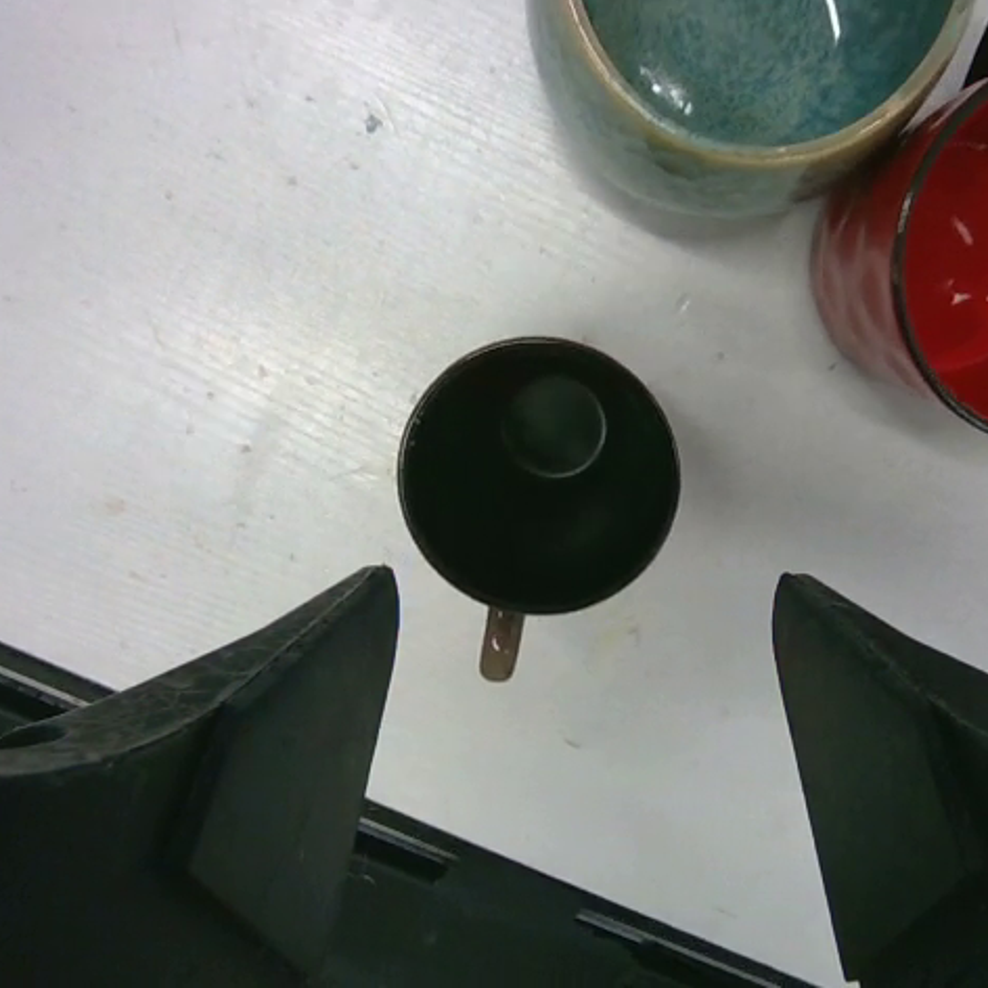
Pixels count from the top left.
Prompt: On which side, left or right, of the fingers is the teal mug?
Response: Right

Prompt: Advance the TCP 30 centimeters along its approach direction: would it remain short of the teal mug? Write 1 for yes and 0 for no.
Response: 0

